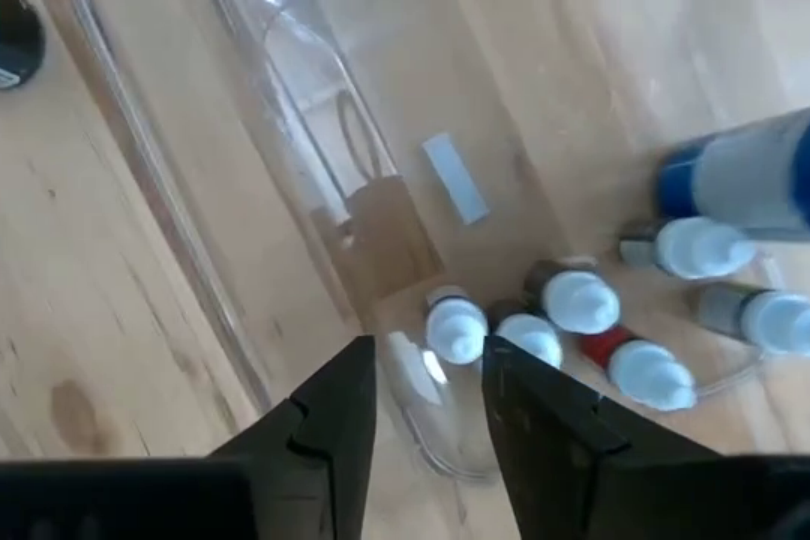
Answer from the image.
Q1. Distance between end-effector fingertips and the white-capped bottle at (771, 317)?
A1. About 114 mm

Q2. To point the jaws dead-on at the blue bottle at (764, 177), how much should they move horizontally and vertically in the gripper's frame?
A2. 86 mm to the right, 35 mm up

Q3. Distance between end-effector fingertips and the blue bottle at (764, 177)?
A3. About 97 mm

